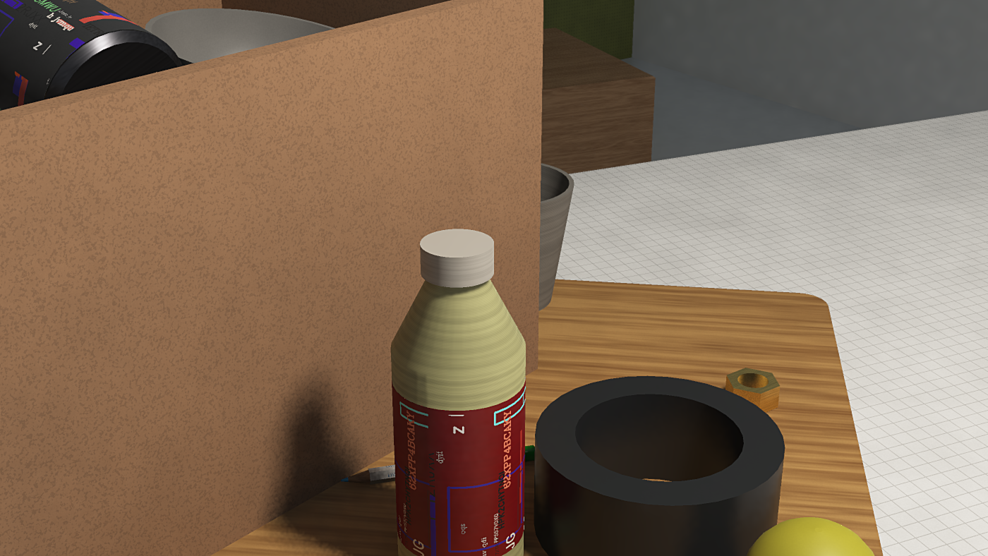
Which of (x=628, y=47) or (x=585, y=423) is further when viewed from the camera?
(x=628, y=47)

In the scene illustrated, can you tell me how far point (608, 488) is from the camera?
0.555 metres

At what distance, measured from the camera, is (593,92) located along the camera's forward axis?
2853 mm

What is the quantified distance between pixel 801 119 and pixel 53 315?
334.4 centimetres

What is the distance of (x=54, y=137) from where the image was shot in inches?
18.62

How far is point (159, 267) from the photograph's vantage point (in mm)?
525

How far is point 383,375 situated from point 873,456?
0.829 feet

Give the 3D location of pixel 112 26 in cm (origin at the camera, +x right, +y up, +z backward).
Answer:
(-16.6, 11.0, -57.1)

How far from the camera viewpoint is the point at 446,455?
0.538 metres

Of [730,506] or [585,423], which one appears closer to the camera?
[730,506]

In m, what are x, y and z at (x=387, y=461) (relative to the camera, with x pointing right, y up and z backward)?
(-0.054, -0.093, -0.663)

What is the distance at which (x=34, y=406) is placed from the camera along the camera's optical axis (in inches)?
19.60

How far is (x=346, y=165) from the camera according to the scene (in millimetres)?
590

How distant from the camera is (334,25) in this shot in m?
0.758

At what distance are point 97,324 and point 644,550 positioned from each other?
243 millimetres

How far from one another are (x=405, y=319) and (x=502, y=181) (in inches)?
6.29

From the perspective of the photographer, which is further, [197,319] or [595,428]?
[595,428]
